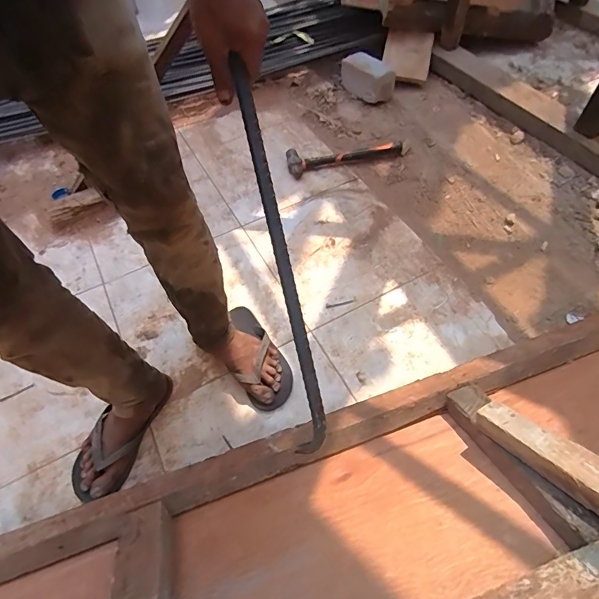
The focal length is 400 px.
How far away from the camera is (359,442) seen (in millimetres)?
743

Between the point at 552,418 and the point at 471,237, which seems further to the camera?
the point at 471,237

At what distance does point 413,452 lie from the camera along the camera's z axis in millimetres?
712

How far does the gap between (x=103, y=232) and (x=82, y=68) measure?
831 mm

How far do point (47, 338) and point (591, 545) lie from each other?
73.0cm

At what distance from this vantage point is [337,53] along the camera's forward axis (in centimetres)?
151.0

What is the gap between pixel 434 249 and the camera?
1065mm

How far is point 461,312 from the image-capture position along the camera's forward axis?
951 mm

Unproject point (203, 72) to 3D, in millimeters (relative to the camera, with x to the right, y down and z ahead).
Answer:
(-342, -805, 1419)

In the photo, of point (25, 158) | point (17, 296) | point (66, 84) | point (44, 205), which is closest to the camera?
point (66, 84)

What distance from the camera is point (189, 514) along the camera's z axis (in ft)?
2.220

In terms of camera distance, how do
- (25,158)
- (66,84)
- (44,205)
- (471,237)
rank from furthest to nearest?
(25,158)
(44,205)
(471,237)
(66,84)

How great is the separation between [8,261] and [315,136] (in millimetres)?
1100

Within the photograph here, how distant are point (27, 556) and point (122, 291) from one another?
0.587 m

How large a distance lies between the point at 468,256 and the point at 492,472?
574 mm

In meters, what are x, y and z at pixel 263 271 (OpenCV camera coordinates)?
(-0.093, -0.073, 1.046)

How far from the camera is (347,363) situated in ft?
2.904

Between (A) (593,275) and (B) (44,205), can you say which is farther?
(B) (44,205)

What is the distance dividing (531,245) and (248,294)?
750mm

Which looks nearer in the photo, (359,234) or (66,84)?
(66,84)

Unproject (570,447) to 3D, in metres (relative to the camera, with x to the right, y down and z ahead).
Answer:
(0.380, 0.208, 0.560)

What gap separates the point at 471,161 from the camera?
1.304m

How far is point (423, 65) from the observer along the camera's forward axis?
4.641 ft
